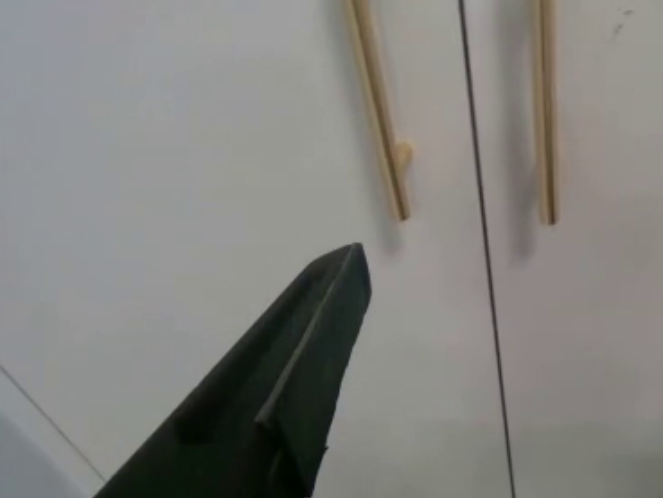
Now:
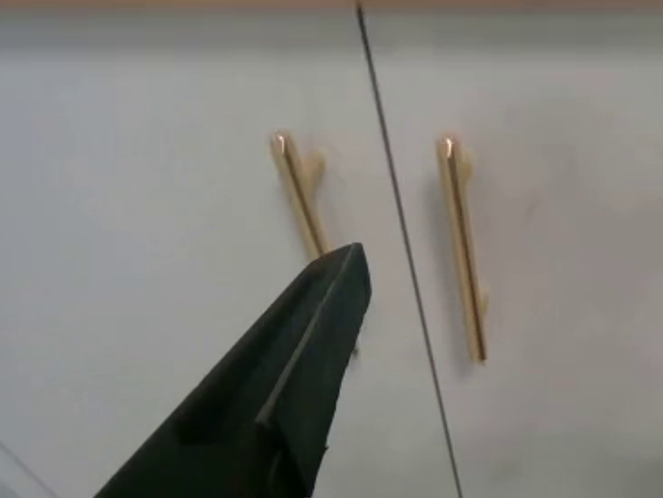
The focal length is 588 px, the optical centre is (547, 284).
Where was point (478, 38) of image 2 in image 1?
out of view
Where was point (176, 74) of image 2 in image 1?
out of view
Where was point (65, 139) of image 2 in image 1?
out of view
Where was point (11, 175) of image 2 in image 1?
out of view
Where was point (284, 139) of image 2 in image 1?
out of view
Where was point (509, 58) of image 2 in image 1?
out of view
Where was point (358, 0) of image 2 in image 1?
out of view
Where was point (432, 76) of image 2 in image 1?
out of view
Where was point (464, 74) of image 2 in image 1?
out of view
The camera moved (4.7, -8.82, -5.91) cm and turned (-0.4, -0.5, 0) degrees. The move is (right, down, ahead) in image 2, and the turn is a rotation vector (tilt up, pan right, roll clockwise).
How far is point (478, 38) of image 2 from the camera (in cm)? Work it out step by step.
Same point in image 1: out of view, so can't triangulate
Estimated depth: about 24.8 cm
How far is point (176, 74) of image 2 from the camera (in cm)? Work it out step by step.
Same point in image 1: out of view, so can't triangulate
Estimated depth: about 26.4 cm
